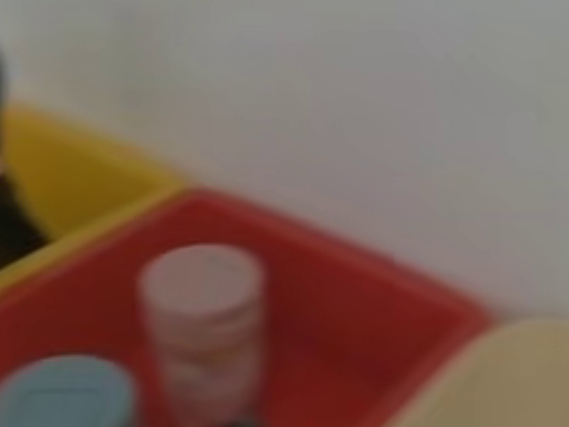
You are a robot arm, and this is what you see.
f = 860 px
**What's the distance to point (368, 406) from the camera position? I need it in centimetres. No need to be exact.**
Roughly 41 centimetres.

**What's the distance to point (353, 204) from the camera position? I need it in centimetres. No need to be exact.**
Roughly 42 centimetres.

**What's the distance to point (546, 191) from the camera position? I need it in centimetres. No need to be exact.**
Roughly 35 centimetres.

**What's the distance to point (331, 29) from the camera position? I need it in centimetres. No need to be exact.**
Roughly 39 centimetres.

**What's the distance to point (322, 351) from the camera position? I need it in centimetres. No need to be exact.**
Roughly 44 centimetres.

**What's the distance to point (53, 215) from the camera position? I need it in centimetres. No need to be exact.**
Roughly 53 centimetres.

